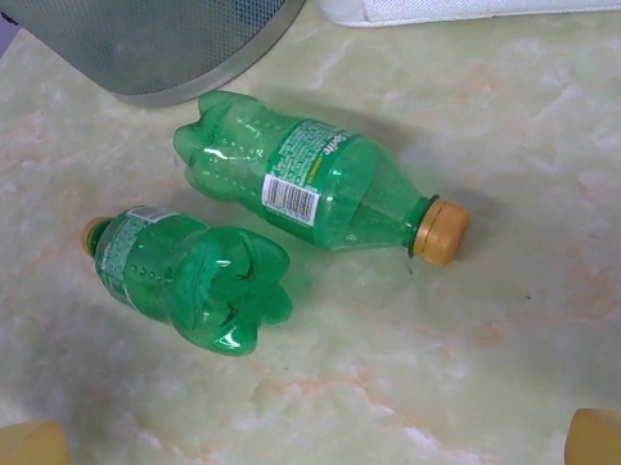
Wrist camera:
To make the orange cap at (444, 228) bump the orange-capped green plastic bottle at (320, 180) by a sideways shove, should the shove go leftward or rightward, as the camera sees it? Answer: Leftward
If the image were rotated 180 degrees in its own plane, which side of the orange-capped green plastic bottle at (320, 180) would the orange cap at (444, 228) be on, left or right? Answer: Left
